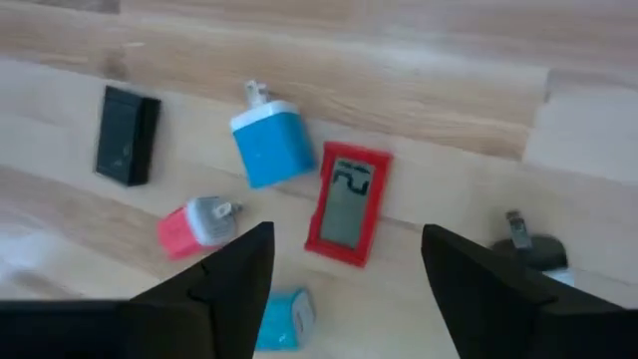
Query: distance camera the pink charger at (194, 224)
Report lengths in centimeters.
Result: 18.5 centimetres
Query: From the pink charger at (194, 224), how far is the blue charger at (269, 148) in centimeters?
Result: 6.6 centimetres
Query: Guess how far the blue charger at (269, 148) is from the lens. Report lengths in centimeters.
Result: 16.2 centimetres
Query: For this image, is the black block at (127, 135) less than 47 centimetres away from the camera?
Result: yes
Query: Pixel (70, 293) closer than pixel (507, 306)?
Result: no
